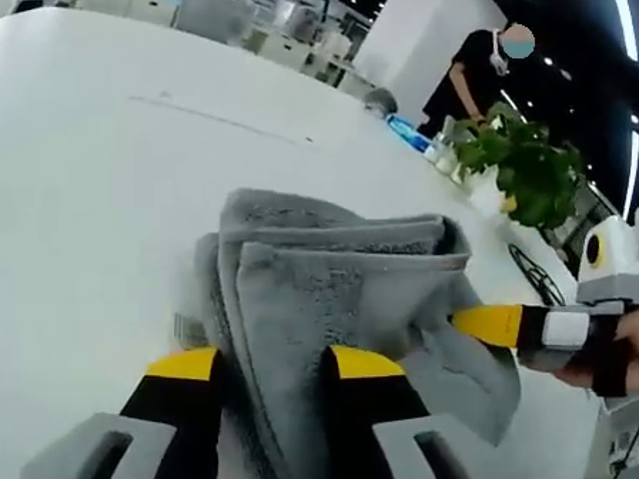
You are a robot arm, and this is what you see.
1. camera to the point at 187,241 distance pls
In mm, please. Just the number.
166
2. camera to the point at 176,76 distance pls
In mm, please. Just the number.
352
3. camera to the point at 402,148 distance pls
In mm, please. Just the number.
697
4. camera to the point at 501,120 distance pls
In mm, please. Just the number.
611
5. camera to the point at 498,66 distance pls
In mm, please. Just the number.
1264
